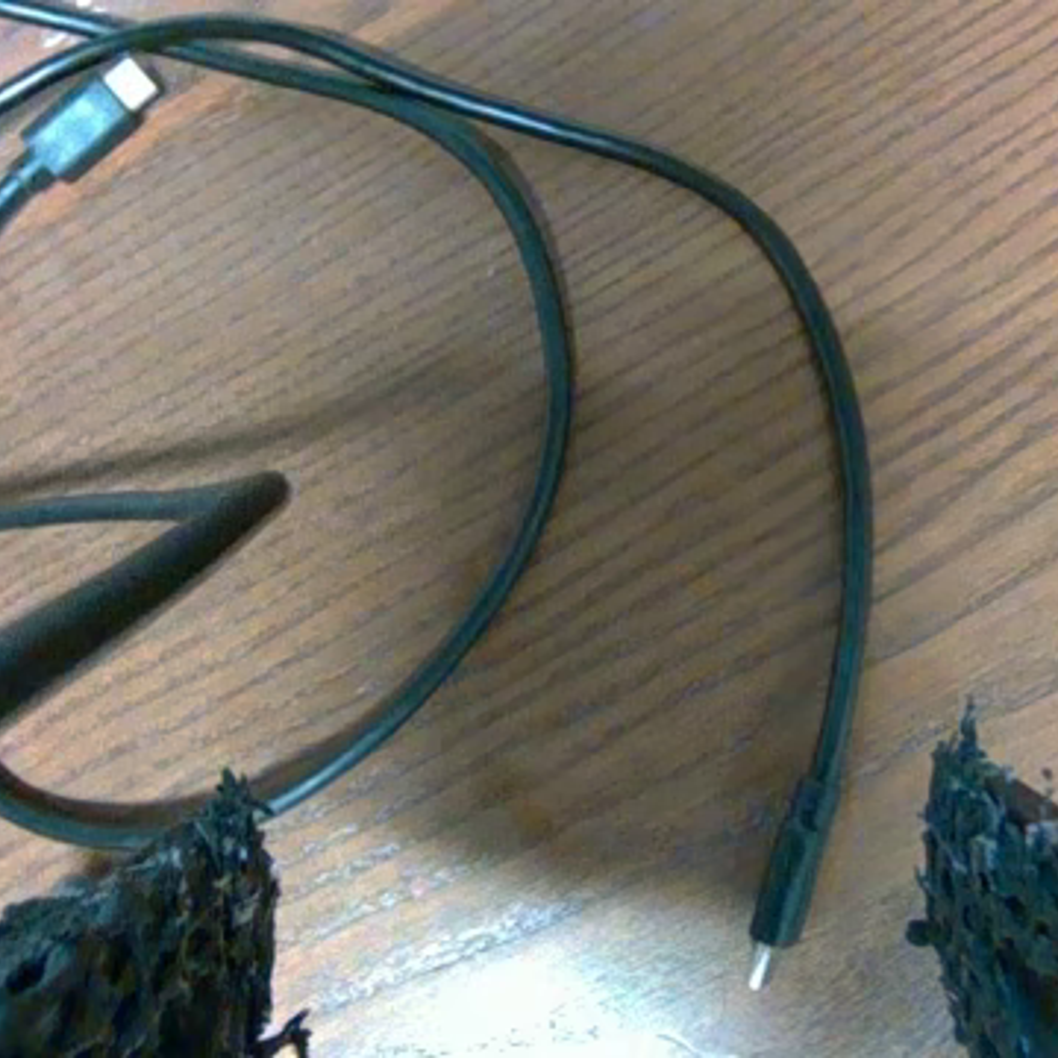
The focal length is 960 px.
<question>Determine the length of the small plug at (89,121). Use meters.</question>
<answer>0.030 meters or so.</answer>
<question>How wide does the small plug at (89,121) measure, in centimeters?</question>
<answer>Somewhere near 1.4 centimeters.</answer>
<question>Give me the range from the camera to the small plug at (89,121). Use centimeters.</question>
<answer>It's 18.8 centimeters away.</answer>
